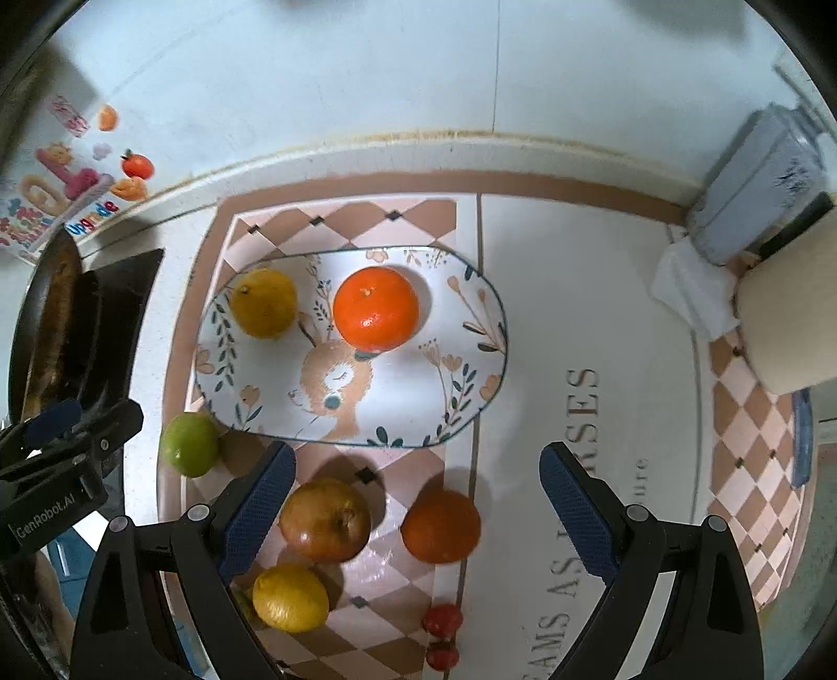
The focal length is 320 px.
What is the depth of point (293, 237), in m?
0.31
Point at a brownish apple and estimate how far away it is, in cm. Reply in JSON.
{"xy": [325, 519], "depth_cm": 18.8}
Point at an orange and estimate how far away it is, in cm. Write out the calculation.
Pixel: (376, 308)
Opposite edges: (354, 272), (398, 347)
Apparent span = sqrt((398 - 354)^2 + (347 - 272)^2) = 87 px
Real span: about 6.2 cm
Distance from the camera = focal length * real span / apparent span = 320 * 6.2 / 87 = 22.8 cm
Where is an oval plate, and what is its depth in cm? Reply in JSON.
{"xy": [408, 412], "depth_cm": 24.2}
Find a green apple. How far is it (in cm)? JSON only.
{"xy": [190, 443], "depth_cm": 22.3}
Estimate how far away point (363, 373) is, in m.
0.26
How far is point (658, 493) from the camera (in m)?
0.21
